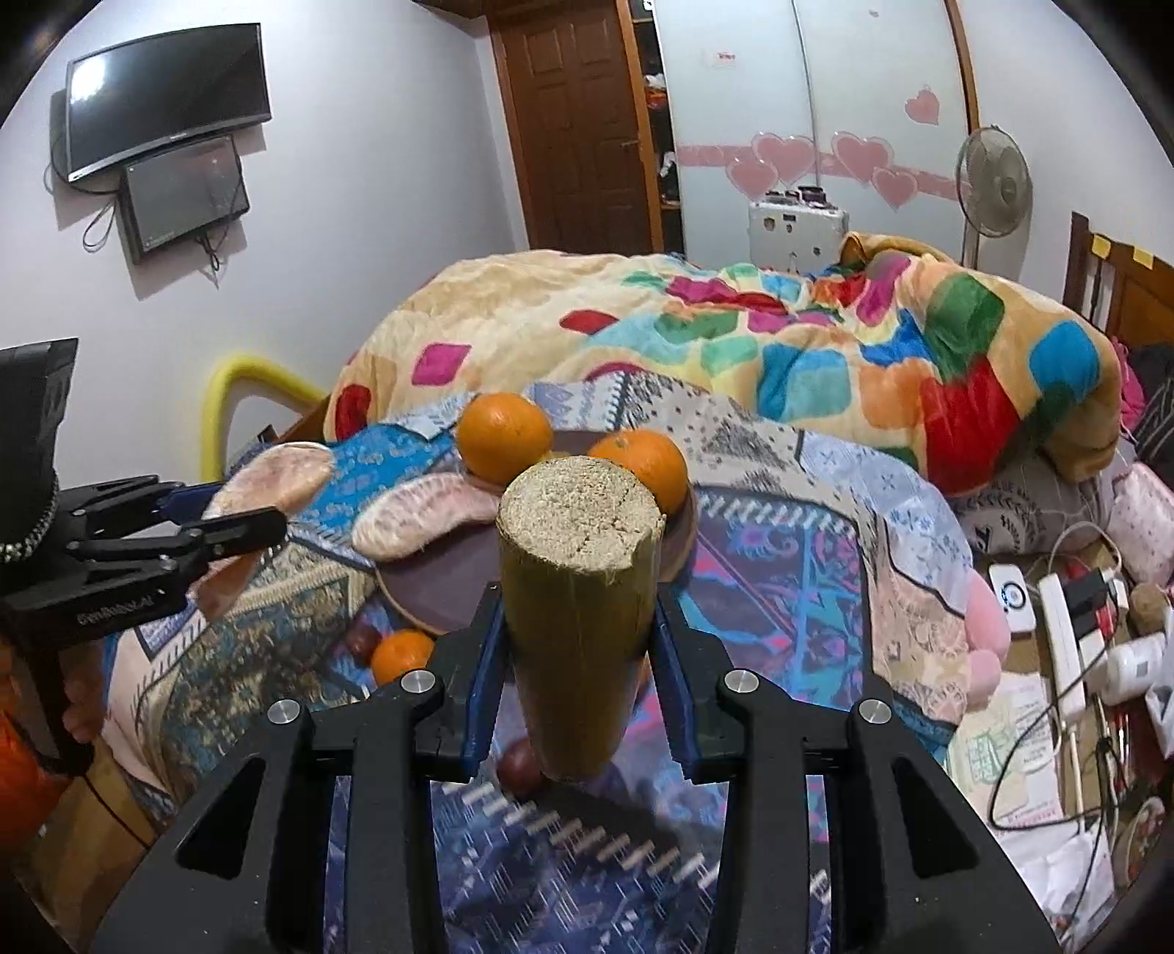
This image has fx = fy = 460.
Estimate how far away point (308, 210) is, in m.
1.174
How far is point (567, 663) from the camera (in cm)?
9.5
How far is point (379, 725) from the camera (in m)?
0.063
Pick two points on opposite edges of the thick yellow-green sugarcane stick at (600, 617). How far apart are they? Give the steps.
Real span ≈ 3.2 cm
Edges: (508, 624), (653, 613)
Apparent span = √((653 − 508)² + (624 − 613)²) = 145 px
